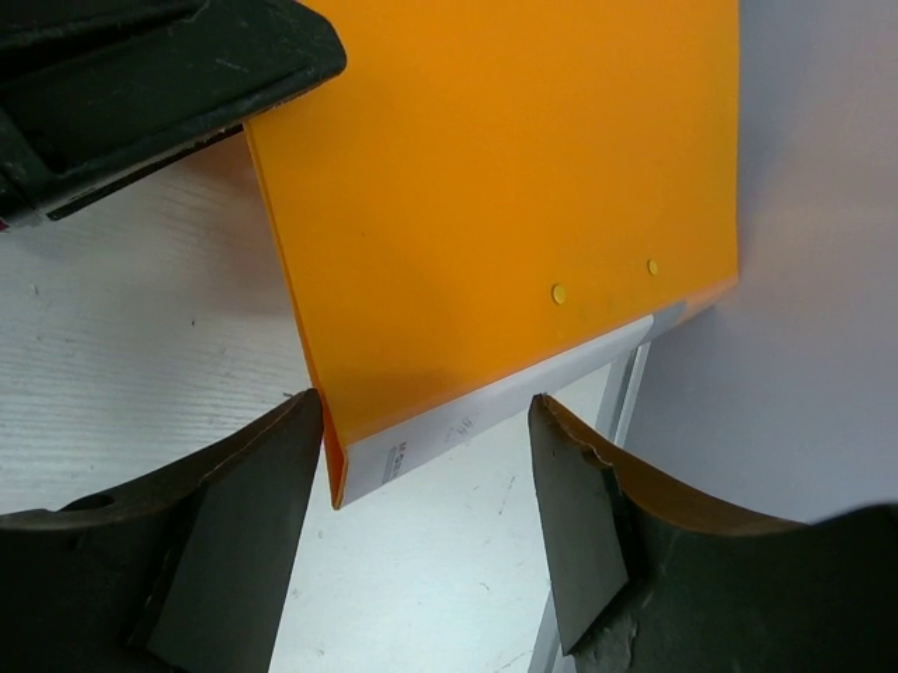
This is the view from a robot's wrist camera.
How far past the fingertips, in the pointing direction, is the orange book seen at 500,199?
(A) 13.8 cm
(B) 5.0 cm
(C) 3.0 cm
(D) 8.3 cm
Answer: (D)
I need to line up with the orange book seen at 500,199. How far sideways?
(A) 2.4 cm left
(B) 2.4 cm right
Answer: (B)
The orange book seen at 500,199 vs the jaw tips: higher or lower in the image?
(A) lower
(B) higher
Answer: (B)
